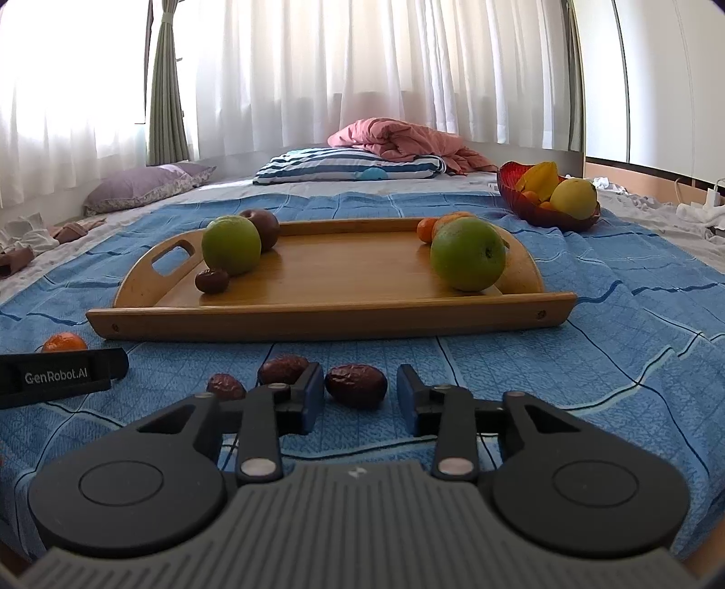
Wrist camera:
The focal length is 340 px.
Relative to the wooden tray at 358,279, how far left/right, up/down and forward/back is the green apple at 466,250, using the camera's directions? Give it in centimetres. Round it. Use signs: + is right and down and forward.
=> [+8, -2, -6]
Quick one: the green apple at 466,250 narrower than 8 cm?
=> Yes
